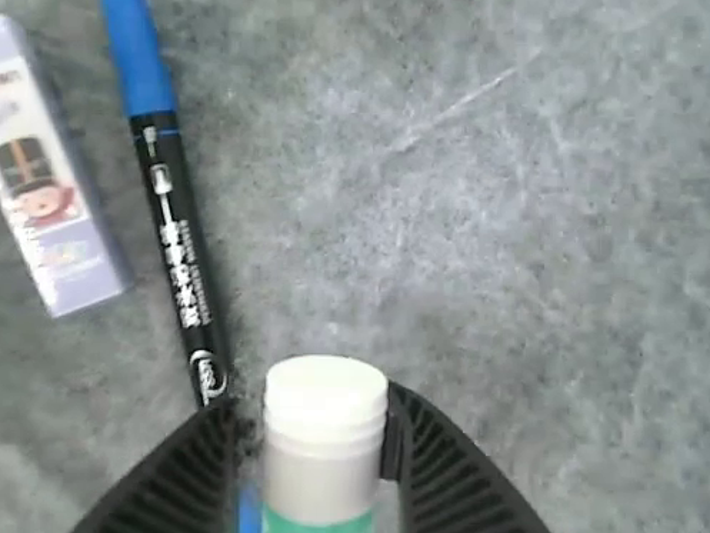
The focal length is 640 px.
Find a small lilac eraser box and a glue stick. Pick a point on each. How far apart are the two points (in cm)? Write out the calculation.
Small lilac eraser box: at (36, 169), depth ≈ 14.0 cm
Glue stick: at (316, 523), depth ≈ 11.4 cm
Gap across the image ≈ 9.2 cm
Depth gap = 14.0 − 11.4 = 2.6 cm
Total distance = √(gap across the image² + depth gap²) = √(9.2² + 2.6²) = 9.6 cm
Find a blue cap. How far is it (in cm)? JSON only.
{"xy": [142, 60], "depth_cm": 14.6}
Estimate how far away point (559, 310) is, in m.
0.17
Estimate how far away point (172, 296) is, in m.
0.16
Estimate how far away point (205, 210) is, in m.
0.16
